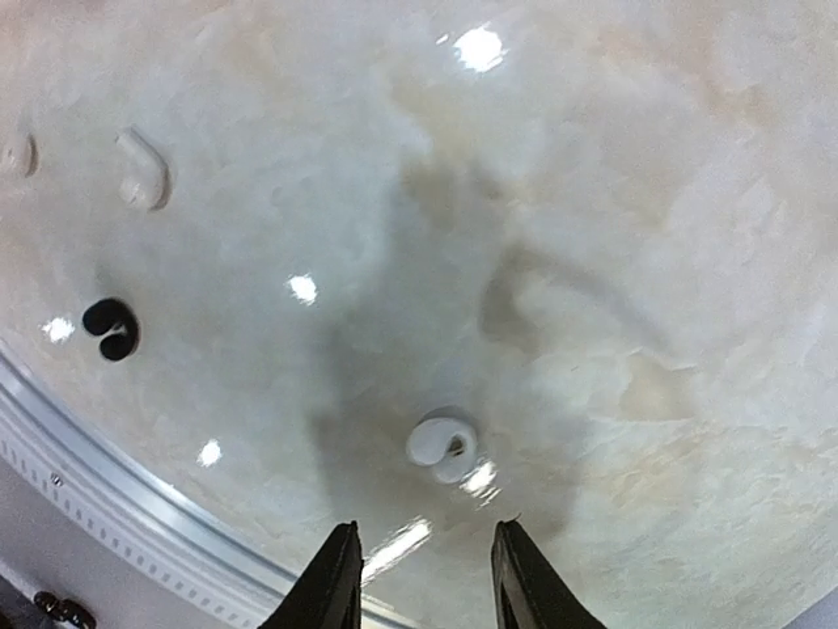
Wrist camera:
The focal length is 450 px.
The lateral correction needed for the black earbud seen at column 111, row 328 is to the left.
The lateral correction needed for the stemmed earbud seen at column 142, row 171 is to the left.
The lateral move that lines the hand up with the white earbud seen at column 441, row 446 is 0.007 metres right.
The approach-axis offset between the TCP and the stemmed earbud seen at column 142, row 171 is 0.083 metres.
